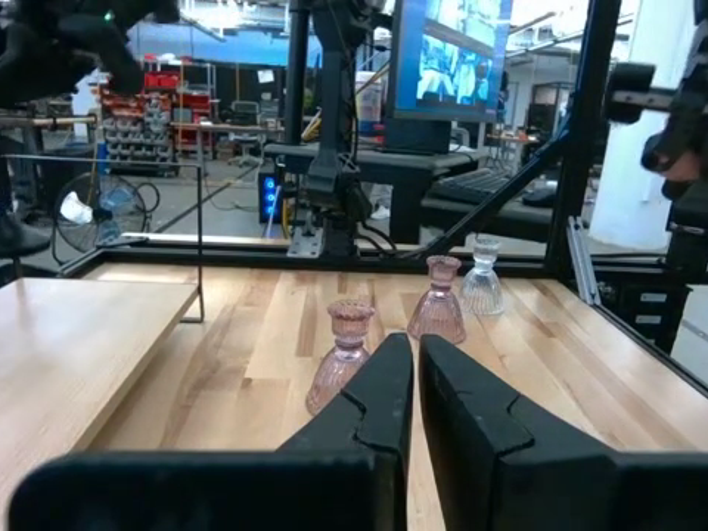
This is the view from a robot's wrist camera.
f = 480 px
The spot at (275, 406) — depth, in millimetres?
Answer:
About 412 mm from the camera.
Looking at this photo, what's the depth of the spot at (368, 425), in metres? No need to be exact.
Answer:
Roughly 0.06 m.
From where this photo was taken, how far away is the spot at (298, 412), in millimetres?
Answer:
About 407 mm from the camera.
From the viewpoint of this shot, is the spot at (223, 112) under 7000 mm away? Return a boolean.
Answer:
true
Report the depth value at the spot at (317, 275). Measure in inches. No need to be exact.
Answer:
That's 27 in.
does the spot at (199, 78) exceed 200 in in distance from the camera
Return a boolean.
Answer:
false
